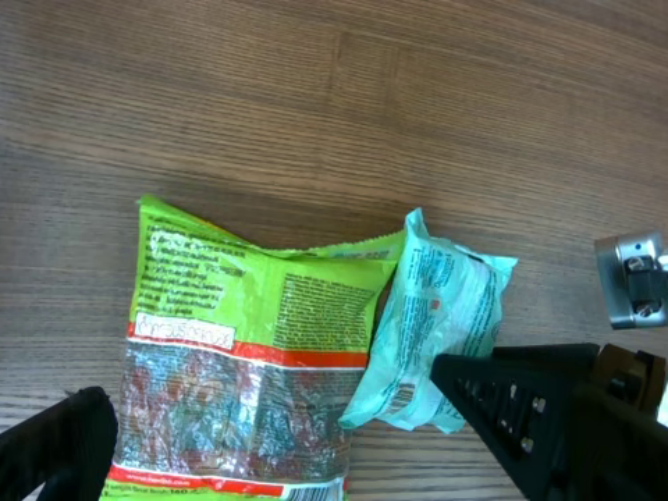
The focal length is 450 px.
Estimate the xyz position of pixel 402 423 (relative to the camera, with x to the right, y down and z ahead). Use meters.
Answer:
(0.040, 0.099, 0.258)

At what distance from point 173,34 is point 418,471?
29.8cm

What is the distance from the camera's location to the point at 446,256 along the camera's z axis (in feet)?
0.809

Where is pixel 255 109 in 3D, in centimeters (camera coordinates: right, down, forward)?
(-4.4, -7.9, 25.5)

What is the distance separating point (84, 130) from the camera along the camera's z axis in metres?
0.234

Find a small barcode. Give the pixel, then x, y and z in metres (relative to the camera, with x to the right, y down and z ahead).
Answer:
[404,401], at (0.039, 0.082, 0.245)

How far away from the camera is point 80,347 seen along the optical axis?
0.779 feet

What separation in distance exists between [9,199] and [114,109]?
0.226 feet

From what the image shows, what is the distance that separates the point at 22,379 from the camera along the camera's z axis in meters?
0.232

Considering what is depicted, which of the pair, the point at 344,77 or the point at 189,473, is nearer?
the point at 189,473

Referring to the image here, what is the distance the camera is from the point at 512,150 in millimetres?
296

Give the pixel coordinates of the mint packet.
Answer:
[443,319]

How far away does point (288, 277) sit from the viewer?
23.3 cm

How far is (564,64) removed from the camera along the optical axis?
0.996 feet

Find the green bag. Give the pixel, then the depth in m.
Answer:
(244, 347), 0.231 m

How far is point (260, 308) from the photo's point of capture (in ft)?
0.755

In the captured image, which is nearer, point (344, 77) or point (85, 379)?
point (85, 379)

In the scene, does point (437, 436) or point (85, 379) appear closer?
point (85, 379)

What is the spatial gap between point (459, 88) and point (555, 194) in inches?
3.90

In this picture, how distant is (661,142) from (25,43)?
41.0 cm
